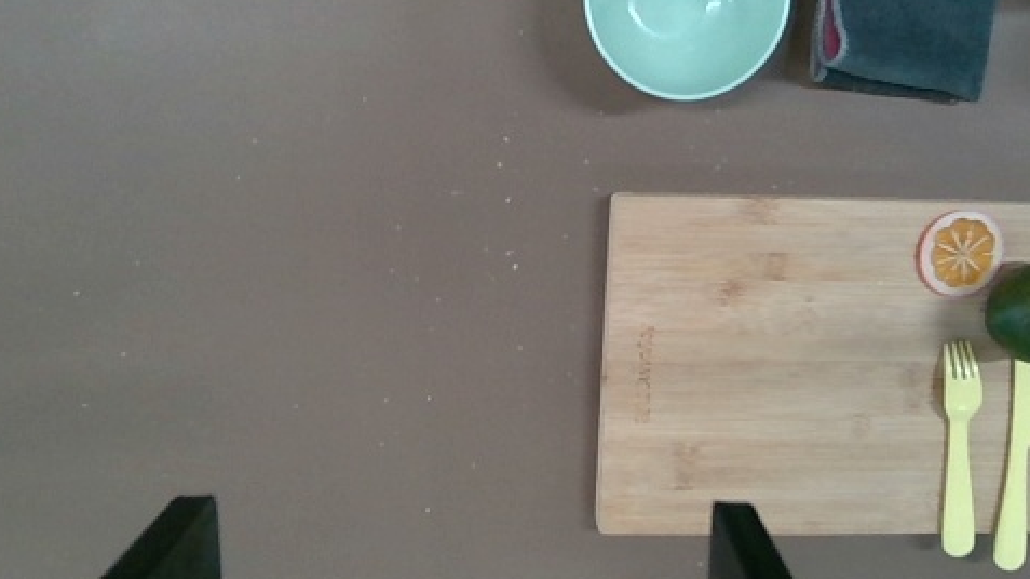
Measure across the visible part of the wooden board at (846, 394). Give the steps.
True size: about 23.8 cm
Edges: (843, 533), (851, 200)
Size in pixels = sqrt((851 - 843)^2 + (533 - 200)^2) = 333 px
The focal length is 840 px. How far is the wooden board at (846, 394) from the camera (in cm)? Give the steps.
Depth = focal length * true size / size in pixels = 840 * 23.8 / 333 = 60.0 cm
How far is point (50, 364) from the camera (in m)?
0.556
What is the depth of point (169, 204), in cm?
54.1
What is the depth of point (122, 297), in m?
0.551
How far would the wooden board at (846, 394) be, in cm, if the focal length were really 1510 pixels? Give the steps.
Depth = focal length * true size / size in pixels = 1510 * 23.8 / 333 = 107.9 cm
